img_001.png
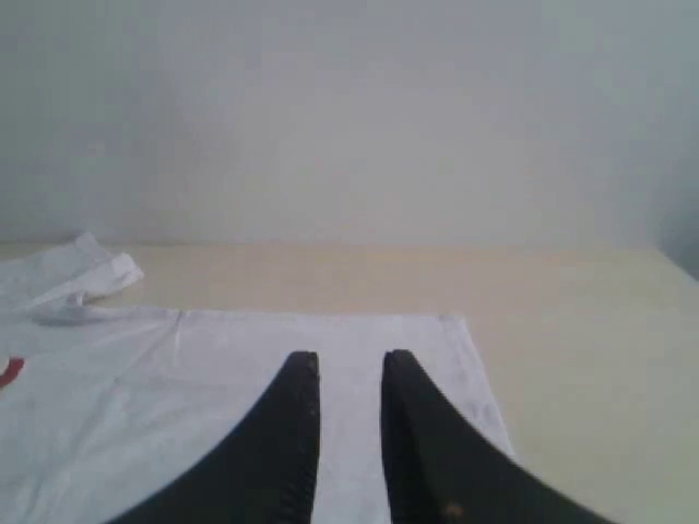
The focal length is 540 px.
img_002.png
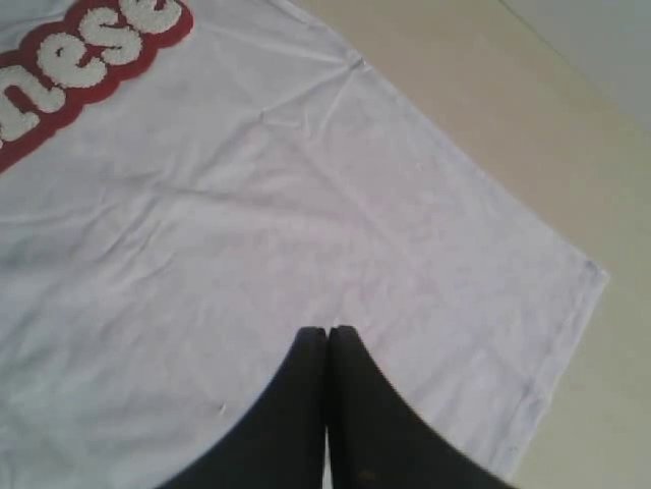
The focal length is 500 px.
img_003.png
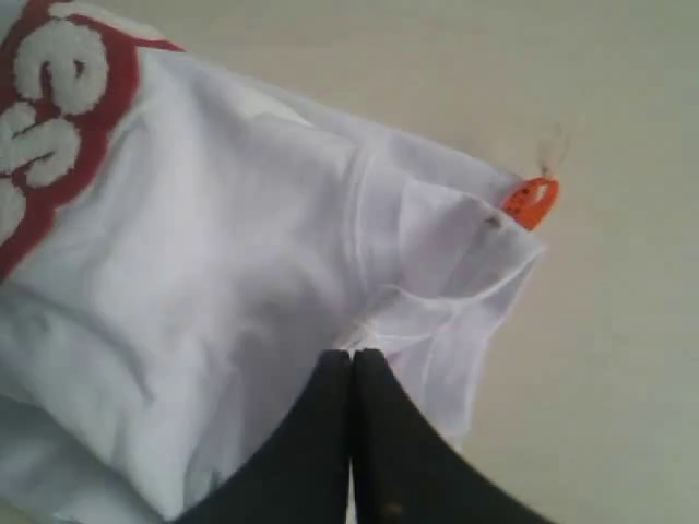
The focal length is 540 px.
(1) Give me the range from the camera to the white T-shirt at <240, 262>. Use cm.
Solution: 24.8 cm
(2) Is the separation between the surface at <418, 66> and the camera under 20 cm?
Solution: No
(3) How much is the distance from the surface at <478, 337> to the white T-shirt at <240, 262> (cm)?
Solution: 11.3 cm
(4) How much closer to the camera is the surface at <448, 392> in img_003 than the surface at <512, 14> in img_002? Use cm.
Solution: 27.2 cm
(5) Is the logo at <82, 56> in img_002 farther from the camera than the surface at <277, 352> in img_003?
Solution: Yes
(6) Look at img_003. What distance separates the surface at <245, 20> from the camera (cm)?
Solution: 29.7 cm
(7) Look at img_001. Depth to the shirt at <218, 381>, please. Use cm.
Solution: 45.5 cm
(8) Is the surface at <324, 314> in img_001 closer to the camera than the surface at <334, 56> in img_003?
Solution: No
